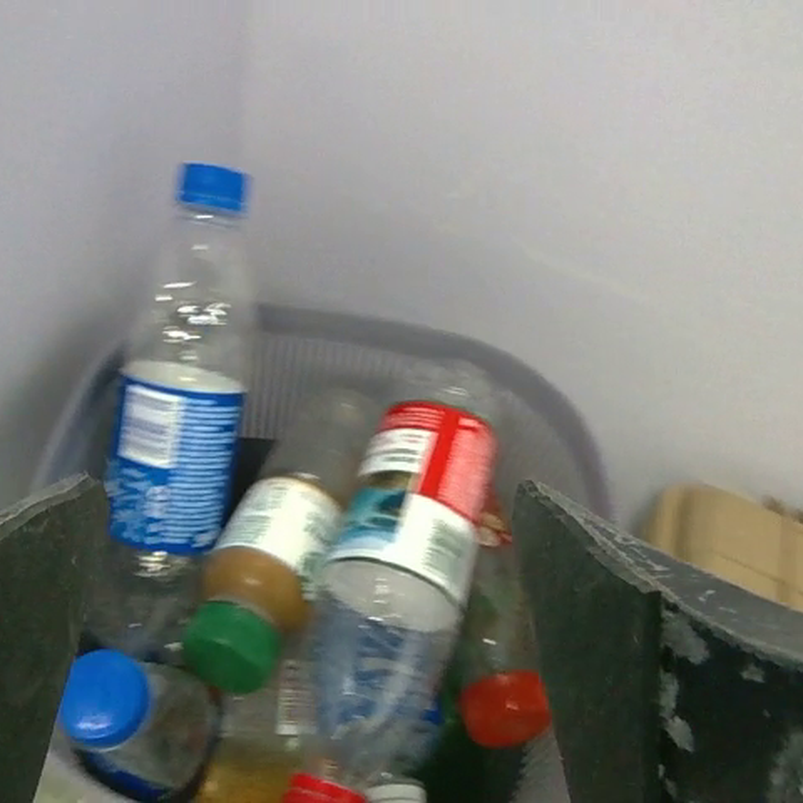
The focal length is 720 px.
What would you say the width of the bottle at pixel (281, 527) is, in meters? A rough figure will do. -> 0.05 m
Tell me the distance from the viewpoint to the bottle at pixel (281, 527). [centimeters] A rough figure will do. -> 33 cm
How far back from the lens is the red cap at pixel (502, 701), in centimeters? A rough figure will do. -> 32 cm
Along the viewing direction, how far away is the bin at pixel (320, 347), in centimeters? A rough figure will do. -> 40 cm
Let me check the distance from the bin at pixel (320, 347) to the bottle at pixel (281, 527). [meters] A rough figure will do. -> 0.11 m
